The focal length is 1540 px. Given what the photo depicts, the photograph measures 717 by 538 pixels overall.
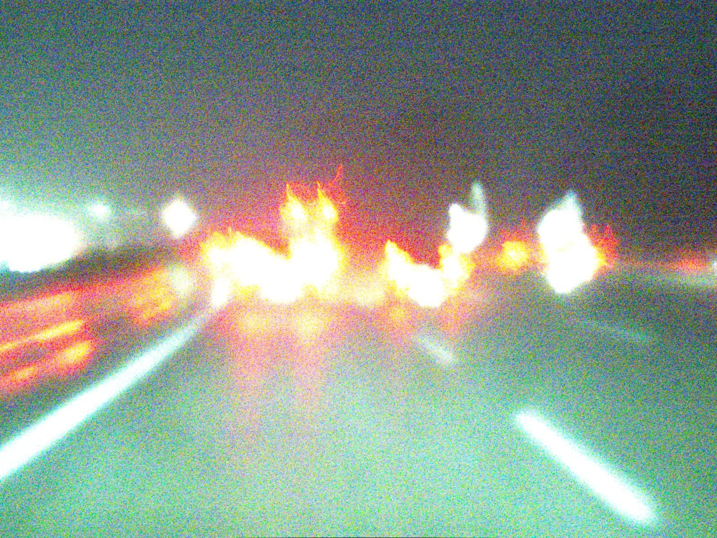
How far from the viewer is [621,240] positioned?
70.0 meters

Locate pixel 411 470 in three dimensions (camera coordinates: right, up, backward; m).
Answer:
(0.34, -1.29, -9.92)

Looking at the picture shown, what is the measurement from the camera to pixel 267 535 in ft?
26.1

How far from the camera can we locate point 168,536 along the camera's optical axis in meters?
7.92

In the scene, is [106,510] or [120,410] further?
[120,410]

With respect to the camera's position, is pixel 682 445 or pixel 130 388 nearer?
pixel 682 445

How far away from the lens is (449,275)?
3725 centimetres

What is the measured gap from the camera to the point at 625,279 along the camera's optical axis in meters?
69.9

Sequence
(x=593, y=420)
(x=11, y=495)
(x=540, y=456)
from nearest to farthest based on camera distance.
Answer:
(x=11, y=495)
(x=540, y=456)
(x=593, y=420)

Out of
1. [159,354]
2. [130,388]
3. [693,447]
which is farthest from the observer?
[159,354]

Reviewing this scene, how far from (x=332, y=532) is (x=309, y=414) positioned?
18.3 ft

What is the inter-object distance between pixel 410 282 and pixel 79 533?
2942 centimetres

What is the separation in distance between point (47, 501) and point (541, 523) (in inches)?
115

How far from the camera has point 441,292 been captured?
3710 centimetres

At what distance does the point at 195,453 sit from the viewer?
36.1 feet

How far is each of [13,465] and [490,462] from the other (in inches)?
127

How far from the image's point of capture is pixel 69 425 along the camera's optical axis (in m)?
12.5

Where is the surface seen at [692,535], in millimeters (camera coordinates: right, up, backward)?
(1734, -1377, -7978)

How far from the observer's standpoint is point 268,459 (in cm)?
1068

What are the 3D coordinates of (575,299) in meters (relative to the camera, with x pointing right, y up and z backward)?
(9.91, -1.37, -70.30)

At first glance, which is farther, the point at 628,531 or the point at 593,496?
the point at 593,496

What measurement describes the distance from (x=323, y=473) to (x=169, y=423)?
3.05 metres

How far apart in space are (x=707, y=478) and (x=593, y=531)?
2.12 metres
